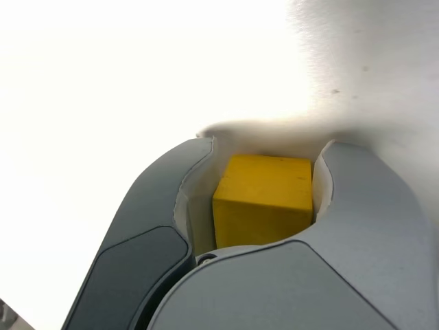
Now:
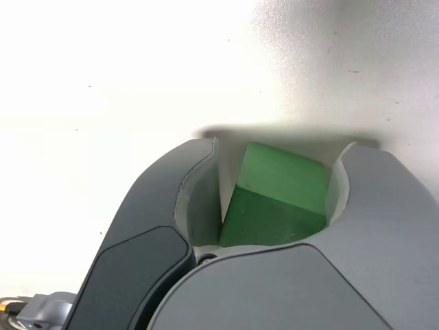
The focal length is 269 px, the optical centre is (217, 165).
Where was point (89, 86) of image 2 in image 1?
hidden
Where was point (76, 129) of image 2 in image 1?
hidden
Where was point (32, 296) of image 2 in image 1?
out of view
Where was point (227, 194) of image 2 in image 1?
hidden
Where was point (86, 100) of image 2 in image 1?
hidden
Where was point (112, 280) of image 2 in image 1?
on the gripper
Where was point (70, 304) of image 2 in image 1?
out of view
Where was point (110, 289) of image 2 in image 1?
on the gripper
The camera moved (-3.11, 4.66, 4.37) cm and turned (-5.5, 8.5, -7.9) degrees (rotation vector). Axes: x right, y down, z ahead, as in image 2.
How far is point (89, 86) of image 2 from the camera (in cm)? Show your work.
Same point in image 1: hidden, so can't triangulate
Depth: about 14.6 cm
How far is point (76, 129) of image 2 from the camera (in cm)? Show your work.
Same point in image 1: hidden, so can't triangulate
Depth: about 16.5 cm
